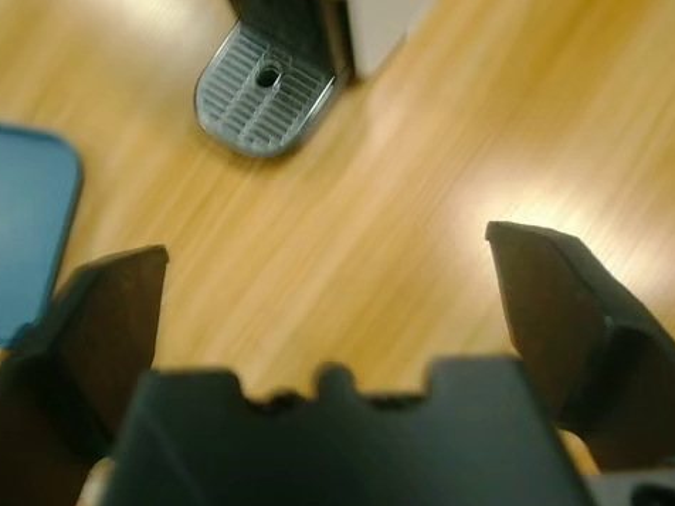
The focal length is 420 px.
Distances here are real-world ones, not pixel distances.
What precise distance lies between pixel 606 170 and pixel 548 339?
0.241m

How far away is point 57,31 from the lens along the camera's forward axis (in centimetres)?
34.9

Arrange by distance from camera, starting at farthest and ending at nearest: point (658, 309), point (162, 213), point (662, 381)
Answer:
point (162, 213) > point (658, 309) > point (662, 381)

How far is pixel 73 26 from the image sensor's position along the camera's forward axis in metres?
0.348

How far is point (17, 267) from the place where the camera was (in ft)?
1.032

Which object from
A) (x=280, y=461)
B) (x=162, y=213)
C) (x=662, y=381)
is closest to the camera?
(x=280, y=461)

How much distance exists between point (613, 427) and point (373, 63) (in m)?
0.270

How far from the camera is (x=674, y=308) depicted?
263mm

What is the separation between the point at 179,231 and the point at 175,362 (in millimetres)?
94

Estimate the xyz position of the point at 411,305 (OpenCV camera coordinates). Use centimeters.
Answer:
(5.0, 3.5, 28.1)

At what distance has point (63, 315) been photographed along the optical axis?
77 mm

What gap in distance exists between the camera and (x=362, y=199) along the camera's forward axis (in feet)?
0.974

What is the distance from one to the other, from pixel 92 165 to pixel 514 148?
310 millimetres

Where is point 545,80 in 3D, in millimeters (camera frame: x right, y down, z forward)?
(142, -118, 297)

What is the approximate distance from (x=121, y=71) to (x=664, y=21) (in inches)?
15.57

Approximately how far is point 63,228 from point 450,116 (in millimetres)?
293

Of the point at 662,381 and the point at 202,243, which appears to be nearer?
the point at 662,381

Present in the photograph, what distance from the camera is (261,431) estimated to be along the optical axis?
49mm

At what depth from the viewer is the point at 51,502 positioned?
2.78 inches

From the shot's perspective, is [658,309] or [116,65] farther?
[116,65]

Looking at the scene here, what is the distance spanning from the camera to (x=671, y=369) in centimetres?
6.7

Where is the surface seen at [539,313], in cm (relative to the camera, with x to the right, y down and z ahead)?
(4.6, 1.4, 9.6)
